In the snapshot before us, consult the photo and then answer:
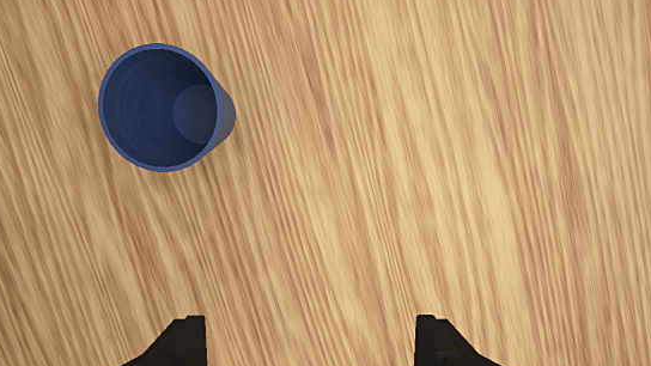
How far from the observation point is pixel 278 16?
294mm

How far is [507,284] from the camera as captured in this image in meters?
0.323

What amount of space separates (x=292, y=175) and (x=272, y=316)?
0.122m

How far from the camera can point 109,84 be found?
0.224 meters

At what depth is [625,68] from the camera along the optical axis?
0.300 metres

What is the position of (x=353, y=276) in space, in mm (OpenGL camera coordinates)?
(23, -78, -322)

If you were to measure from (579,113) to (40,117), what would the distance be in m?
0.421

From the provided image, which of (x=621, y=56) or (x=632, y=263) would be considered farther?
(x=632, y=263)

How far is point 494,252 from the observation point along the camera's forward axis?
0.319 metres

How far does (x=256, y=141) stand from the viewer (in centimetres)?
30.7

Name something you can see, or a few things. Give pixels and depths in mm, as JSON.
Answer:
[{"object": "cup", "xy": [163, 108], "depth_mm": 286}]

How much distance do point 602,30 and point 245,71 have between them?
10.45 inches

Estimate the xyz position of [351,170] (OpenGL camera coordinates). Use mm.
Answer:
(20, 10, -310)

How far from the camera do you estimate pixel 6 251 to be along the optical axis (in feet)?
1.048

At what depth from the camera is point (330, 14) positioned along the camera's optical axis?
0.966 ft

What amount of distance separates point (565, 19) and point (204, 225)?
0.317m

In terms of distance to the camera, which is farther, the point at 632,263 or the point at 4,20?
the point at 632,263
